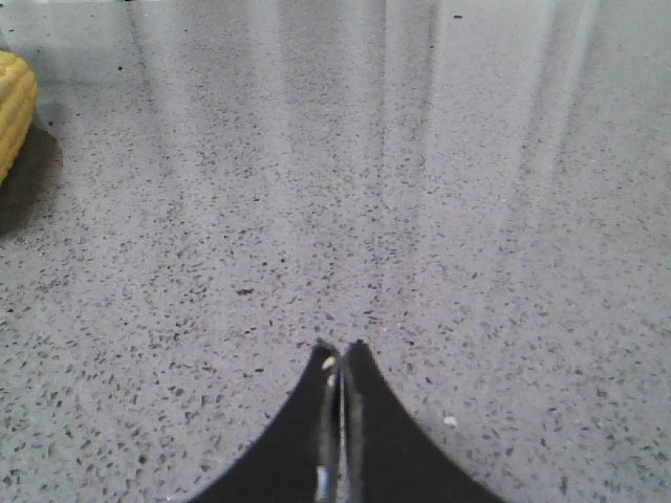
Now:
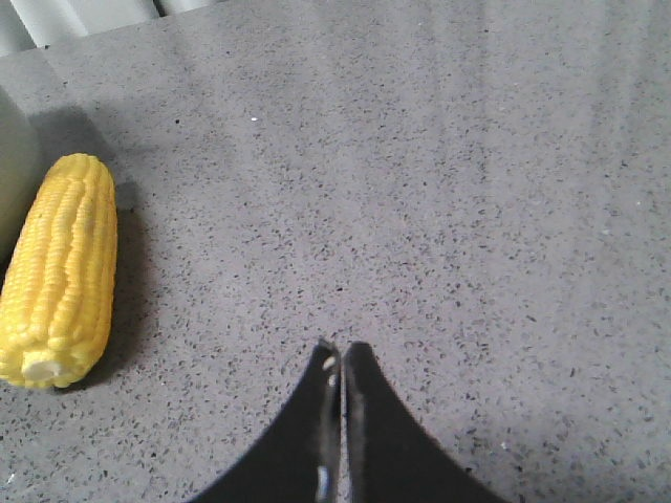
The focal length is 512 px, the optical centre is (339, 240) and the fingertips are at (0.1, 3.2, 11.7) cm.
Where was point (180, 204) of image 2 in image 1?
[104, 125]
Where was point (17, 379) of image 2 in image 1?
out of view
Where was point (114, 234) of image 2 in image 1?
[25, 124]
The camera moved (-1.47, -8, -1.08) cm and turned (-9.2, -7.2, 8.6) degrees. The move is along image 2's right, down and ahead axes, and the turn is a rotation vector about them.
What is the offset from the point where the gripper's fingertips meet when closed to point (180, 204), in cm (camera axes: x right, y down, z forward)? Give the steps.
In image 1: (104, 125)
Lens distortion: small
Corrected for the turn = (104, 125) rotated by (9.2, 7.2, -8.6) degrees = (149, 76)
Parallax in y = 76 - 204 = -128 px
Pixels from centre = 76 - 240 = -164 px
Depth = (focal length * move down - pixels from centre * move ahead) / parallax = (512 * (-8) - (-164) * (-1.08)) / (-128) = (-4096 - 177.12) / (-128) = -4273.12 / (-128) = 33.4 cm
Right of the camera = (x - centre x) * depth / focal length = (180 - 339) * 33.4 / 512 = -10.4 cm
Down from the camera = (y - centre y) * depth / focal length = (204 - 240) * 33.4 / 512 = -2.3 cm
From the fingertips = (right, down, depth) - fingertips = (-10.4, -2.3, 33.4) - (0.1, 3.2, 11.7) = (-10.5, -5.5, 21.7) cm
Between the fingers? no
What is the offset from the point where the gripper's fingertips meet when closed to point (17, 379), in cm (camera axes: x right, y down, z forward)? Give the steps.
In image 1: out of view, so can't triangulate
Depth by eye ≈ 23.2 cm
Right of the camera ≈ -14.4 cm
Down from the camera ≈ 6.2 cm
From the fingertips = (right, down, depth) - fingertips = (-14.4, 6.2, 23.2) - (0.1, 3.2, 11.7) = (-14.5, 3.0, 11.5) cm
Between the fingers? no
